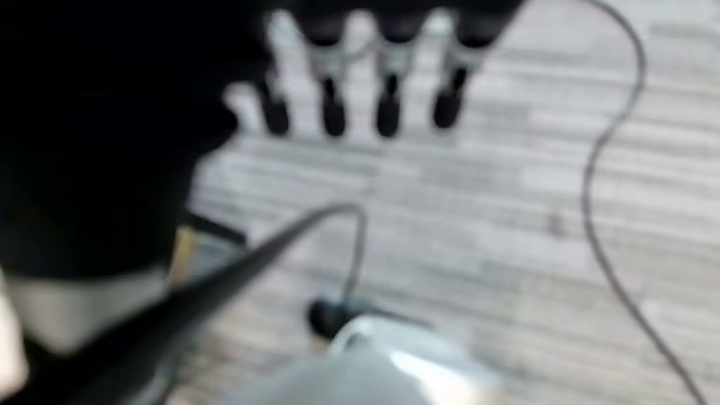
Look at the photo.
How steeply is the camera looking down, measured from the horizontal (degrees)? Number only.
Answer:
68
